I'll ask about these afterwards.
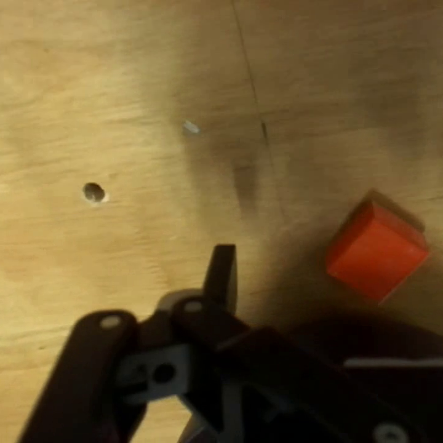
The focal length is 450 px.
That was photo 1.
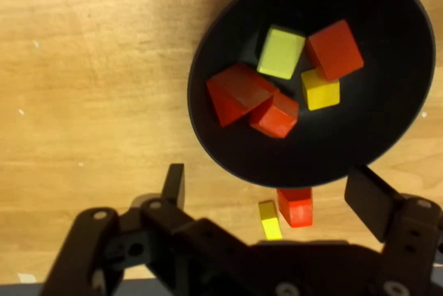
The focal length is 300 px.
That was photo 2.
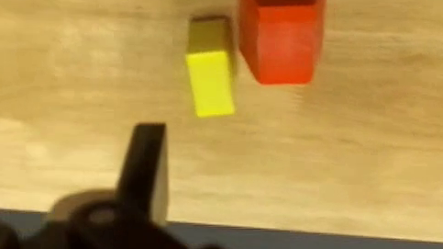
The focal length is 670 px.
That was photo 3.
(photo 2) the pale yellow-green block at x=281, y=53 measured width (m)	0.030
